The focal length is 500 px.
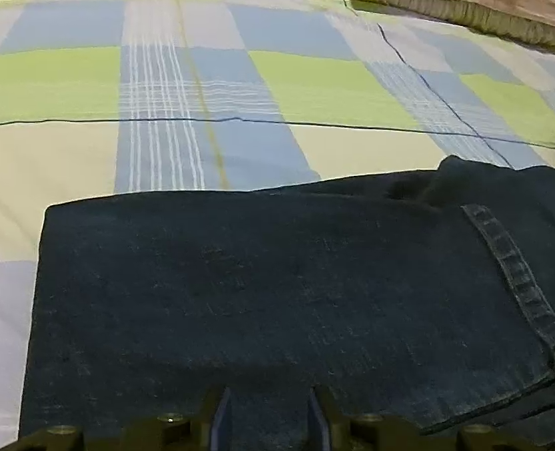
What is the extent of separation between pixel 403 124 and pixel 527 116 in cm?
22.1

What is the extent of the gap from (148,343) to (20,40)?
1.551 feet

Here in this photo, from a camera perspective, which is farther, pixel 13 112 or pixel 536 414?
pixel 13 112

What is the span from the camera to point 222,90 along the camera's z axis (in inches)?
17.72

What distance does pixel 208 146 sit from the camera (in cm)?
37.1

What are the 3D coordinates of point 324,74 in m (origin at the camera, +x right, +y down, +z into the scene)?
(0.049, -0.161, 0.518)

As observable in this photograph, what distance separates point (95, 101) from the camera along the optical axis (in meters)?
0.406

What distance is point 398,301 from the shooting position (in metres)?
0.240

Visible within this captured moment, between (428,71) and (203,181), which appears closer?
(203,181)

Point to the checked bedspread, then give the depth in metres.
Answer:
(160, 102), 0.417 metres

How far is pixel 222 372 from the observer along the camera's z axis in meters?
0.194

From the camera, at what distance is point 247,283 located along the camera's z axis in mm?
236

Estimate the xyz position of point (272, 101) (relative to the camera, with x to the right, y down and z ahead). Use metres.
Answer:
(-0.005, -0.113, 0.449)

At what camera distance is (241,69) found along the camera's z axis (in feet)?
1.625

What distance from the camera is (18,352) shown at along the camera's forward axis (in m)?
0.205

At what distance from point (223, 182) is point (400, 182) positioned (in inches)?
4.57

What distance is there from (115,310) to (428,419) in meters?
0.143

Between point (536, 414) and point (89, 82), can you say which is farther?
point (89, 82)
